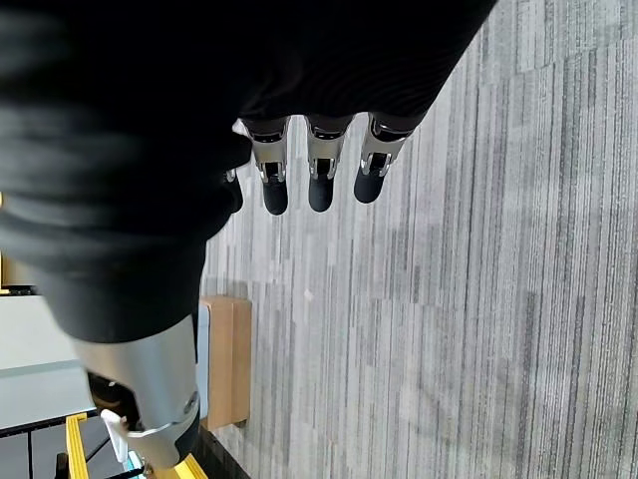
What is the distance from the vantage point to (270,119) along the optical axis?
0.336ft

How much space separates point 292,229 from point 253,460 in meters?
0.791

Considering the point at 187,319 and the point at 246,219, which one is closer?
the point at 187,319

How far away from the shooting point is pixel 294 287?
2.925 ft

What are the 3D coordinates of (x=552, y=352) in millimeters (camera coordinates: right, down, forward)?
(366, 144, 464)

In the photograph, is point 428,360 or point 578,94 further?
point 428,360

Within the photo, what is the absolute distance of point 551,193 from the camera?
458 mm

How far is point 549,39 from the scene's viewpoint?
45.3 centimetres

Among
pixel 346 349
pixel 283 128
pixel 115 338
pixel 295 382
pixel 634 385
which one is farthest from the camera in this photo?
pixel 295 382

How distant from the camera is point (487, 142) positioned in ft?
1.696

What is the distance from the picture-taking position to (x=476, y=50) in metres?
0.526

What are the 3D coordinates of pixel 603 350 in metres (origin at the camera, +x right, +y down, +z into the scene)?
(0.404, 0.129, 0.422)

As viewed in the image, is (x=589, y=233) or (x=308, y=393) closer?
(x=589, y=233)

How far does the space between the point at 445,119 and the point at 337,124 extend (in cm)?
54.8

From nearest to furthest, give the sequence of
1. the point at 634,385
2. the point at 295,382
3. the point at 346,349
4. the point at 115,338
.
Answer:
the point at 115,338, the point at 634,385, the point at 346,349, the point at 295,382

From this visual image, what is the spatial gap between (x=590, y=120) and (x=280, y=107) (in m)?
0.544

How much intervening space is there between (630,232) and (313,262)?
589 mm

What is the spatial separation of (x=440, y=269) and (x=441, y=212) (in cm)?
10.6

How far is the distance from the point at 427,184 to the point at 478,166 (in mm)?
90

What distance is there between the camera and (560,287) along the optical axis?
17.88 inches

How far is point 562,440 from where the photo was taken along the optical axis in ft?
1.513

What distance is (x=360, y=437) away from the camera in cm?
74.0

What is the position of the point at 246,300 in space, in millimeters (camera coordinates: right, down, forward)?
(-191, 154, 1047)
